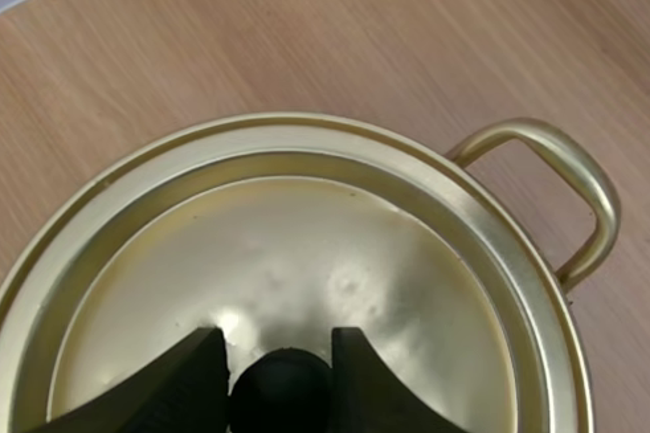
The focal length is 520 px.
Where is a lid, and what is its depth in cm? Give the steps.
Position in the image: (278, 229)
Edge pixels: (11, 274), (569, 317)
Span in pixels = sqrt((569 - 11)**2 + (317 - 274)**2) = 560 px
True span ~ 16.4 cm
Distance = focal length * true span / span in pixels = 520 * 16.4 / 560 = 15.2 cm
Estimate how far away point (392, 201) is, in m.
0.17
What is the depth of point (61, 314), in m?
0.15
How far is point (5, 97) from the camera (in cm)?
24.0
